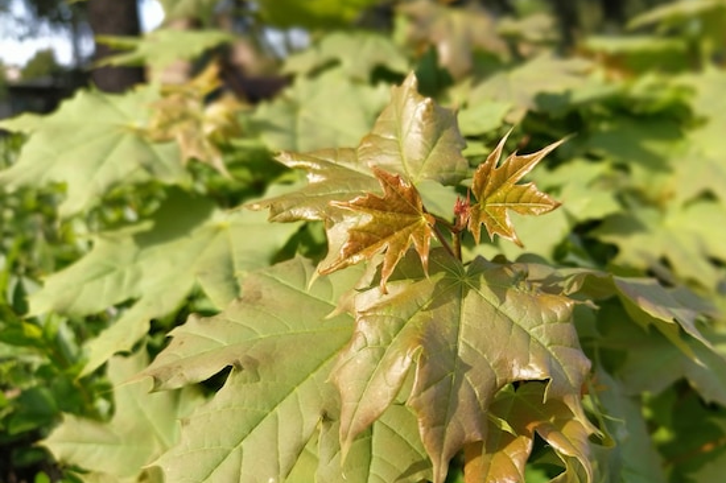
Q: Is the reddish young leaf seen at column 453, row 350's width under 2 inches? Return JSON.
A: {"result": false}
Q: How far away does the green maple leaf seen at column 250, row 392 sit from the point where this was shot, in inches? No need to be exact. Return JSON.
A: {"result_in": 16}
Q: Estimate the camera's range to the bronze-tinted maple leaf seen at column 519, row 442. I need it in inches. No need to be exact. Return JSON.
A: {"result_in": 16}
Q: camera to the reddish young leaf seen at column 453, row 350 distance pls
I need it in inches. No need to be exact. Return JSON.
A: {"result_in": 15}
